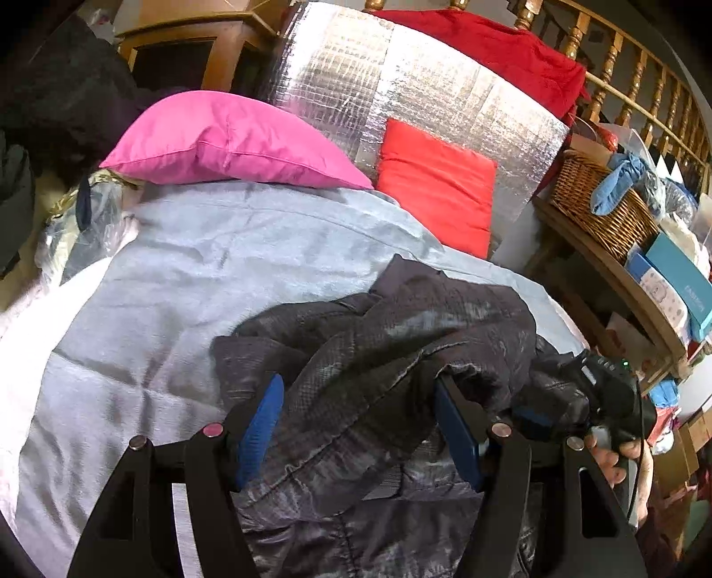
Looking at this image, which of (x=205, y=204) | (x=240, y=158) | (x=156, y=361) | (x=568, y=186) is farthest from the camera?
(x=568, y=186)

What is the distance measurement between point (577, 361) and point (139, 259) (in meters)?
0.56

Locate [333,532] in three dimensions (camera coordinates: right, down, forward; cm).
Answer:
(-1.5, 16.0, 14.3)

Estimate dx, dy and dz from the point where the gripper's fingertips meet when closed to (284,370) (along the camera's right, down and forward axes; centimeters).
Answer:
(-6.1, 2.1, 9.8)

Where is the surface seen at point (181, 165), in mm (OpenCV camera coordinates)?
(-220, -179, 264)

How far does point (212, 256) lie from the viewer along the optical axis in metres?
0.35

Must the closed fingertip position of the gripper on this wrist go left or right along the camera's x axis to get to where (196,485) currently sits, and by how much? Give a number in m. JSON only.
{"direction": "left", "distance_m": 0.039}

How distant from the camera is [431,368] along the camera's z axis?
11.1 cm

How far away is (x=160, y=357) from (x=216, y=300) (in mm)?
102

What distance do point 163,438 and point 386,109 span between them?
91.3cm

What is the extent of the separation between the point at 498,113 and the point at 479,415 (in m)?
0.97

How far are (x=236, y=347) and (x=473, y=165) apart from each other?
855 millimetres

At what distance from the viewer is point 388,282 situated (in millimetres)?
380

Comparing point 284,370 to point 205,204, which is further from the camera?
point 205,204

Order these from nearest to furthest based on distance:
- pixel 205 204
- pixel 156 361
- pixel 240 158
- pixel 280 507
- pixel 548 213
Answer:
pixel 280 507 → pixel 156 361 → pixel 240 158 → pixel 205 204 → pixel 548 213

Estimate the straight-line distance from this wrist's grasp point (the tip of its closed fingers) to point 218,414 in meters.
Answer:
0.14

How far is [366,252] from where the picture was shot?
46.1 centimetres

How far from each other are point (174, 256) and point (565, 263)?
137.4cm

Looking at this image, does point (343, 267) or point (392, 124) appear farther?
point (392, 124)

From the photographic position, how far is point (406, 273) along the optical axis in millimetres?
406

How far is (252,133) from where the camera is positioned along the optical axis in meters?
0.29

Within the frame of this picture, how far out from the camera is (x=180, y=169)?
0.887 ft

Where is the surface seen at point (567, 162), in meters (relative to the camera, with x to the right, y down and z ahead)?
(0.727, -0.490, 0.625)

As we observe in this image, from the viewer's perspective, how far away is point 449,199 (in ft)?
2.33

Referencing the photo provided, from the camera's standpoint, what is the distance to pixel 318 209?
0.42 meters

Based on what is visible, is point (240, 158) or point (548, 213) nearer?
point (240, 158)

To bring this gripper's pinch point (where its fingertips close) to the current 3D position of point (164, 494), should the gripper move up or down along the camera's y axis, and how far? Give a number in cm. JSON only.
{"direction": "down", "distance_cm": 2.4}
